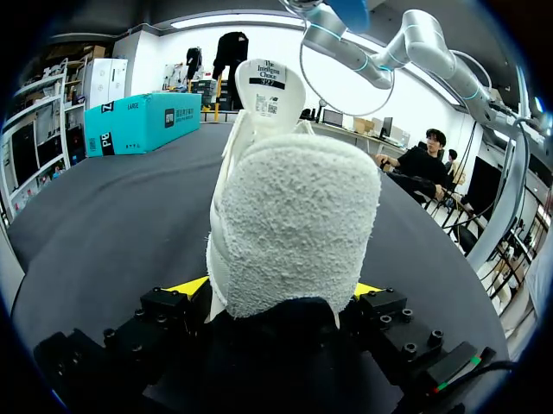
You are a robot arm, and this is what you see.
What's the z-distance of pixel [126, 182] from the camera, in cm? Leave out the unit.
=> 23.1
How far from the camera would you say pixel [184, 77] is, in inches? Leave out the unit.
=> 93.1
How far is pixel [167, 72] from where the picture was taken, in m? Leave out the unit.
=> 2.249
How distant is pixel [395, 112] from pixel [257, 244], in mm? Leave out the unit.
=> 4045
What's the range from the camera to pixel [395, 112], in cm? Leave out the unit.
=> 264.7
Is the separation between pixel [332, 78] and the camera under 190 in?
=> Yes.
